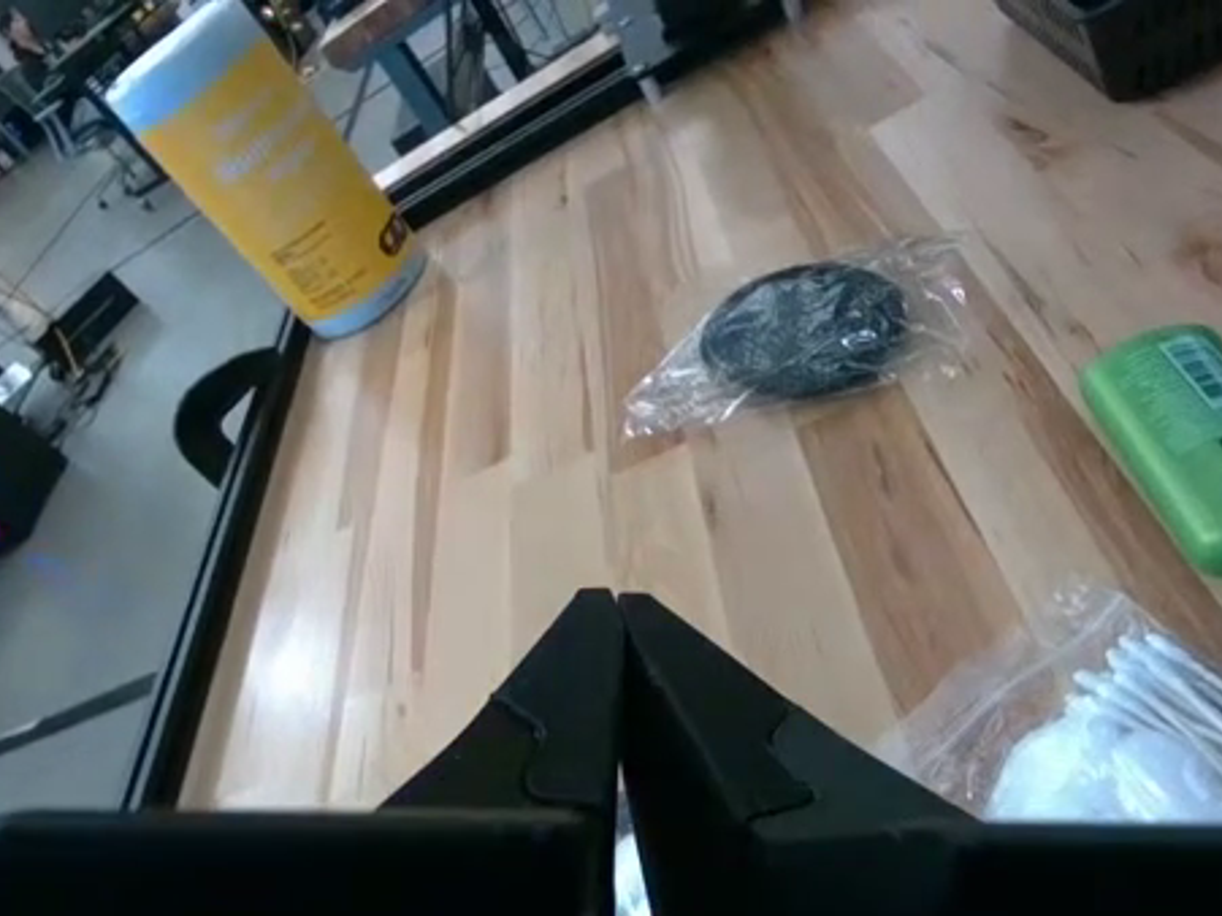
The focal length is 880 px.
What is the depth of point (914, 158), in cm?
42.3
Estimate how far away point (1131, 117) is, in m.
0.362
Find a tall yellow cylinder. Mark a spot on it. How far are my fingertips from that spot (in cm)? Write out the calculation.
Where the fingertips would meet: pixel (619, 650), depth ≈ 11.0 cm
Tall yellow cylinder: pixel (215, 104), depth ≈ 53.6 cm
Ahead = object depth − fingertip depth = 53.6 − 11.0 = 42.6 cm
Right of the fingertips ≈ -20.8 cm
Down from the fingertips ≈ -26.0 cm
Distance = √(ahead² + right² + down²) = √(42.6² + (-20.8)² + (-26.0)²) = 54.1 cm
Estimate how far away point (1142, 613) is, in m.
0.236
